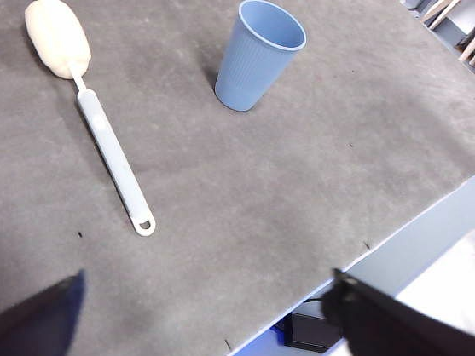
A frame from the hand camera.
Work out how much the end effector should move sideways and vertically to point at the cup.
54 mm to the right, 76 mm up.

Please give the horizontal and the vertical move that line up the jaws with the brush.
111 mm to the left, 17 mm up.

How far ahead of the fingertips is the cup, measured along the gripper's pointing direction?
338 mm.

What's the remaining forward stroke to the brush?
273 mm.

